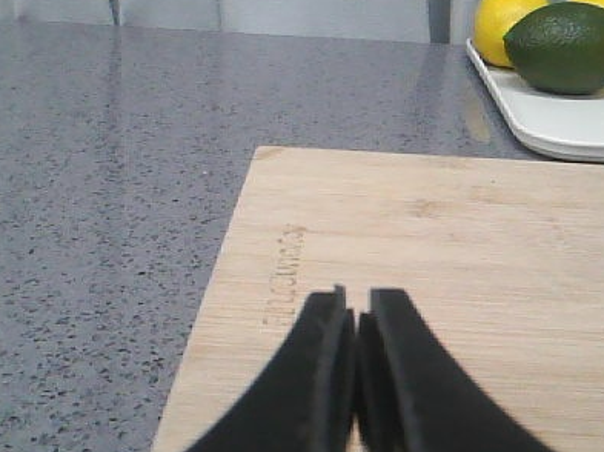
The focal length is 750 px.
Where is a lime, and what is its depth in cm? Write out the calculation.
Pixel: (567, 48)
Edges: (567, 2), (567, 94)
Span in the image = 94 - 2 = 92 px
Real span ≈ 6.4 cm
Distance from the camera = focal length * real span / span in the image = 750 * 6.4 / 92 = 52.2 cm
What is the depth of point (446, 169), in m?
0.37
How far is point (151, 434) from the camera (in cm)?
21.7
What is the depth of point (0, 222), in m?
0.33
